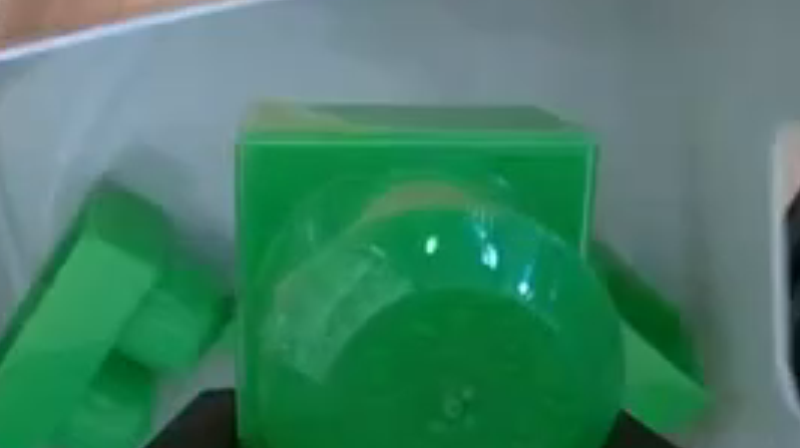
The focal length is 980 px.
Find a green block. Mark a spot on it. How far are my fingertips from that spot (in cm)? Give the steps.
Where the fingertips would meet: at (393, 432), depth ≈ 11.0 cm
Green block: at (118, 323), depth ≈ 21.7 cm
Forward = object depth - fingertip depth = 21.7 - 11.0 = 10.7 cm
Right of the fingertips ≈ -5.1 cm
Down from the fingertips ≈ -0.5 cm
Distance = √(forward² + right² + down²) = √(10.7² + (-5.1)² + (-0.5)²) = 11.9 cm
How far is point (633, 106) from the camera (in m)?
0.226
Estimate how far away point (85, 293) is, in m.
0.215
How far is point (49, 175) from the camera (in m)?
0.239
